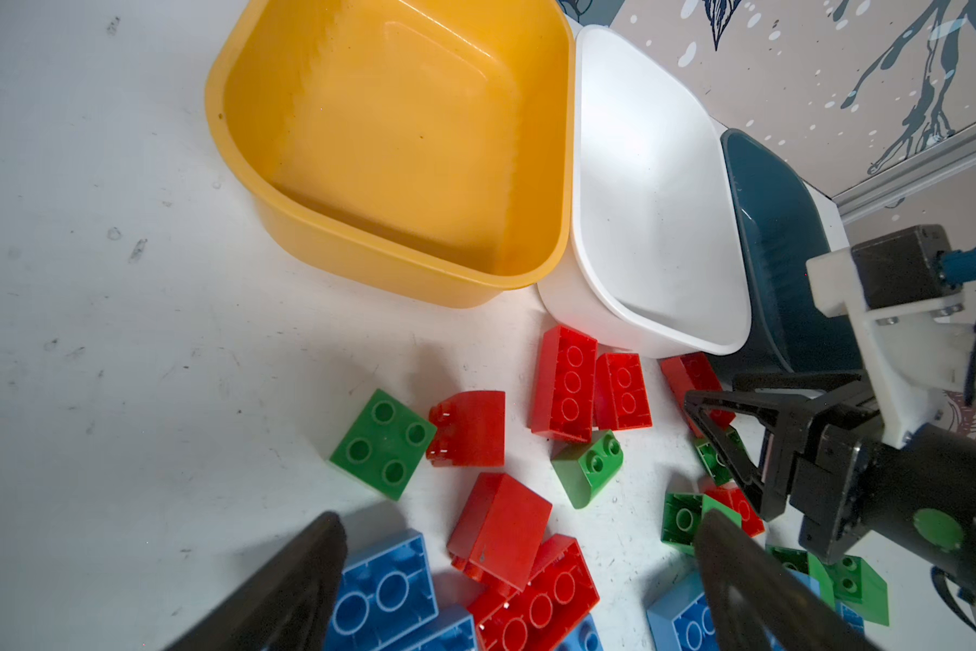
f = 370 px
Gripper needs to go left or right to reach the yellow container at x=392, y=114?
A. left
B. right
A. left
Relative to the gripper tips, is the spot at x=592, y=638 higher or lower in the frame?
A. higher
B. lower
B. lower
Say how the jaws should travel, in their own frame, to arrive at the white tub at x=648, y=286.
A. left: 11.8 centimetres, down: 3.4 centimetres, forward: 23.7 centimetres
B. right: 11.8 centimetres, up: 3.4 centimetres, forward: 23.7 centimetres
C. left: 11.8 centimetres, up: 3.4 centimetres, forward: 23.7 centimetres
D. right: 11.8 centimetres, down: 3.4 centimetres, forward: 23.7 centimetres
D. right: 11.8 centimetres, down: 3.4 centimetres, forward: 23.7 centimetres
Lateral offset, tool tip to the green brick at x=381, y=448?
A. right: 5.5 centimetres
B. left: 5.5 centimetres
B. left: 5.5 centimetres
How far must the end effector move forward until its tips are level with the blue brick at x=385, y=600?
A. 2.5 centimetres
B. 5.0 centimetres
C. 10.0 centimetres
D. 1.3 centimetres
A. 2.5 centimetres
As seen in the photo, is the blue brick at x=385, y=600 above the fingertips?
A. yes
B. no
B. no
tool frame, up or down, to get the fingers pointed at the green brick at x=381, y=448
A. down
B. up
A. down
